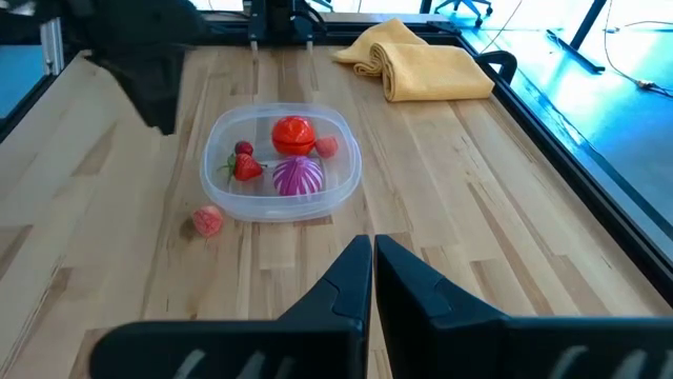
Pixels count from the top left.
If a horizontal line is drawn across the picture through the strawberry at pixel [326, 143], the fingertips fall below it.
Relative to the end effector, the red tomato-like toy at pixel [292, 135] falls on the left.
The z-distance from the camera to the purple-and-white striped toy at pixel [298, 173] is 15 inches.
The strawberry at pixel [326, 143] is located 14 inches from the end effector's fingertips.
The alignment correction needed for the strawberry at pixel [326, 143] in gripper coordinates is 1 inch to the left and 2 inches down.
